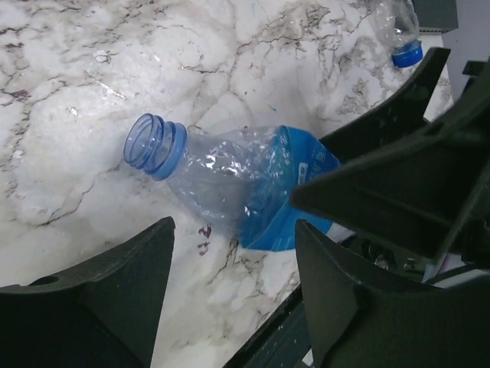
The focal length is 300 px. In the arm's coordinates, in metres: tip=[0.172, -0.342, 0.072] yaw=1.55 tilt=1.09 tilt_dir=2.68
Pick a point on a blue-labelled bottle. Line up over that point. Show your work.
Blue-labelled bottle: pixel (235, 178)
Where the gripper would land: (180, 221)
Gap right in the picture ≈ 0.040 m
Gap up in the picture ≈ 0.030 m
Picture right, in the arm's axes = (cos(yaw), sin(yaw)) = (cos(1.55), sin(1.55)) = (0.021, 1.000)
Picture up, in the arm's axes = (-sin(yaw), cos(yaw)) = (-1.000, 0.021)
Move = gap right × picture right + gap up × picture up = 0.040 × (0.021, 1.000) + 0.030 × (-1.000, 0.021) = (-0.029, 0.041) m
Target = tip + move = (0.172, -0.342) + (-0.029, 0.041) = (0.143, -0.301) m
Distance to move = √((-0.029)² + 0.041²) = 0.050 m
Lined up before moving (within 0.02 m)? 0.050 ≥ 0.02, so no
